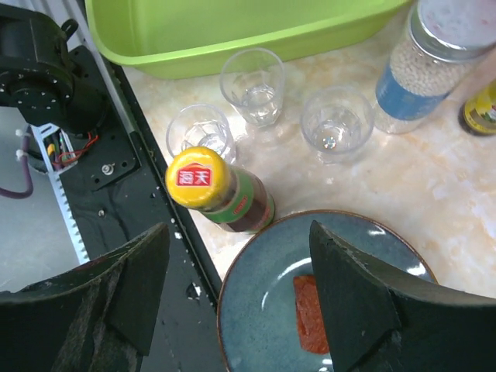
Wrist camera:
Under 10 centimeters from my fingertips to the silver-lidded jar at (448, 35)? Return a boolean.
False
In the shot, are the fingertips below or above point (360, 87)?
The fingertips appear below point (360, 87) in the shot.
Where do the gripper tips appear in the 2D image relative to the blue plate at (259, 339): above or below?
The gripper tips appear above the blue plate at (259, 339) in the 2D image.
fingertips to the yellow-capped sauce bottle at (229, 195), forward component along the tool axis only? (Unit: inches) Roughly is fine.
1 inch.
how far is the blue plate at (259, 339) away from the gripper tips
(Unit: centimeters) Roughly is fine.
Distance is 20 centimeters.
